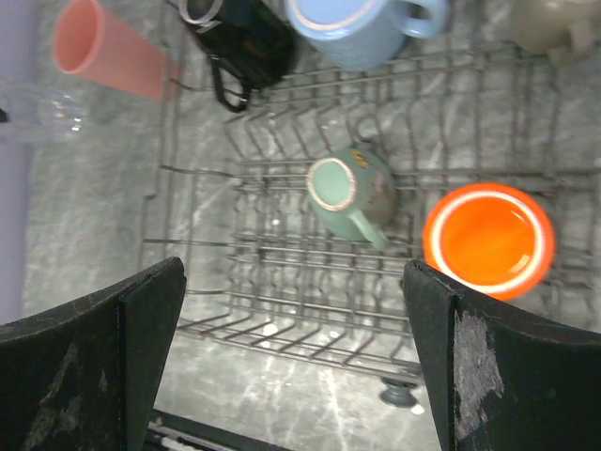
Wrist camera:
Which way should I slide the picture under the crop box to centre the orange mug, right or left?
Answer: left
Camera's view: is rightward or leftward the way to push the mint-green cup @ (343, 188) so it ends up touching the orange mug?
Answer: rightward
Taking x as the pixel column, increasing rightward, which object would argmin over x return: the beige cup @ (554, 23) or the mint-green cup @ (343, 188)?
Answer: the mint-green cup
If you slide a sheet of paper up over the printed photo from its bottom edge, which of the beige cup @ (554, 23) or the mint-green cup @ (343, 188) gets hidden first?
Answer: the mint-green cup
